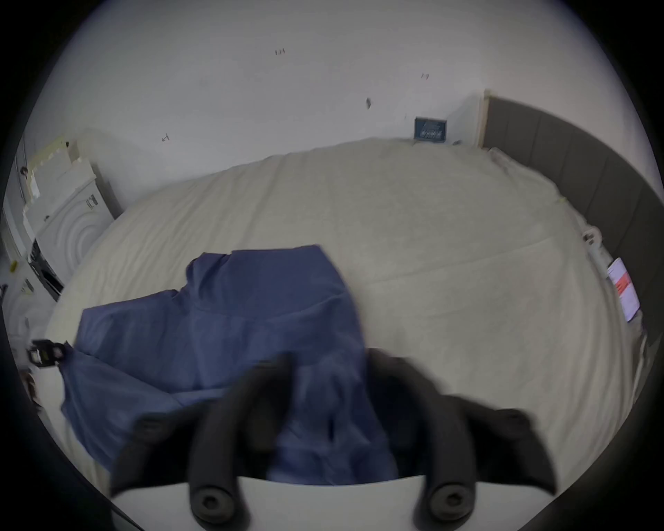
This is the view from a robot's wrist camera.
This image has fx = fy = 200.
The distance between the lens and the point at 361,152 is 58 cm.
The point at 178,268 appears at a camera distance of 28 cm.
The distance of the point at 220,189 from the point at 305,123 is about 48 cm.
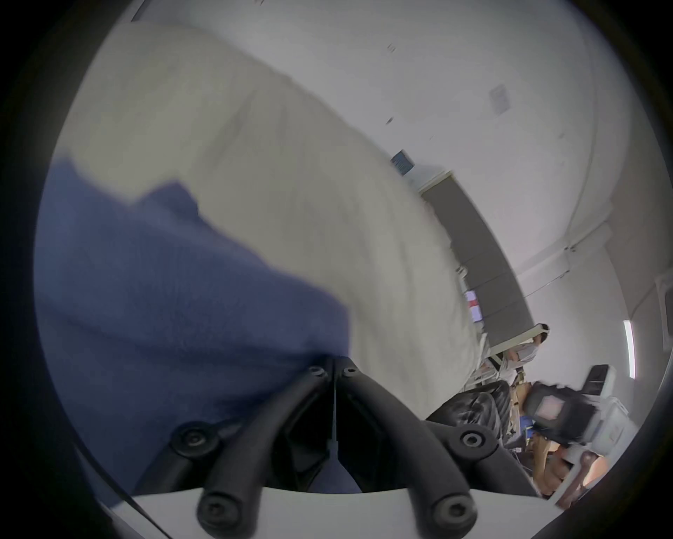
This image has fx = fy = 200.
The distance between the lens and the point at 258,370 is 11 cm.
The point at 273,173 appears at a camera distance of 20 cm.
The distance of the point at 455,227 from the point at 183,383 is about 132 cm.
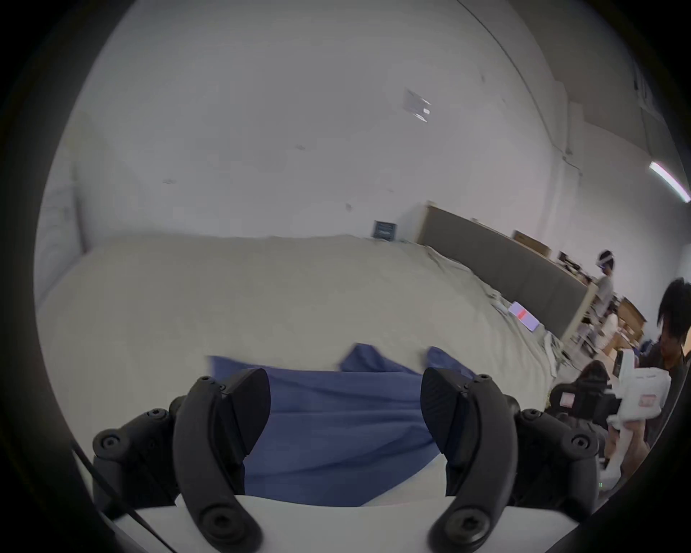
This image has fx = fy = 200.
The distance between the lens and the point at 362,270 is 81 cm.
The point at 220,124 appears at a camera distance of 64 cm.
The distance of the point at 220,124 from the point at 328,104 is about 55 cm.
